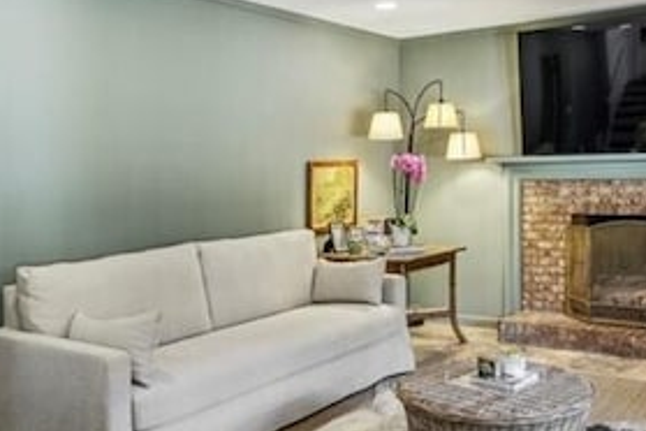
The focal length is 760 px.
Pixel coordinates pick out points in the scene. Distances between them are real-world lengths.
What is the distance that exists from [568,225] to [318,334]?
8.86ft

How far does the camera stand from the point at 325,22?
582 centimetres

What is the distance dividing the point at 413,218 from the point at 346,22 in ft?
6.21

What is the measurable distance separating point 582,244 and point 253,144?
2669mm

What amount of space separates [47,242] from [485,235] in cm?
370

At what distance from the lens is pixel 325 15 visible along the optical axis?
5.61 meters

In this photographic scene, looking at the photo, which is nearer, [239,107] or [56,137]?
[56,137]

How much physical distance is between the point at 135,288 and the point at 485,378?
5.90ft

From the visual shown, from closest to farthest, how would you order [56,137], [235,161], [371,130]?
[56,137] < [235,161] < [371,130]

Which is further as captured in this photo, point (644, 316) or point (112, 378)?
point (644, 316)

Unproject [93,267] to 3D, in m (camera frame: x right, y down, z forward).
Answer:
(-1.14, 0.25, 3.81)

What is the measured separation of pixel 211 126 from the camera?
4.94 meters

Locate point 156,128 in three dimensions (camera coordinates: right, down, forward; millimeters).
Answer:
(-1001, -529, 4556)

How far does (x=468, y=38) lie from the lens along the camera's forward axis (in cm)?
638

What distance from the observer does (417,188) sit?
268 inches

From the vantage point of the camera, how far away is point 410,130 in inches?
266

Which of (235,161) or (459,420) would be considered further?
(235,161)

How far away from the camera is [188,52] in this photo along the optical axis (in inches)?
186

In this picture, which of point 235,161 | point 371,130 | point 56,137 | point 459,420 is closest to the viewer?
point 459,420

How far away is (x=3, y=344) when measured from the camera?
3.54 metres

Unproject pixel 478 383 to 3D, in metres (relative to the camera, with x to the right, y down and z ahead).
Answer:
(0.67, 0.71, 3.30)

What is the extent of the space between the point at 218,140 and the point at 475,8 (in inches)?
82.7

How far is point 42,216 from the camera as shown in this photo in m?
3.97
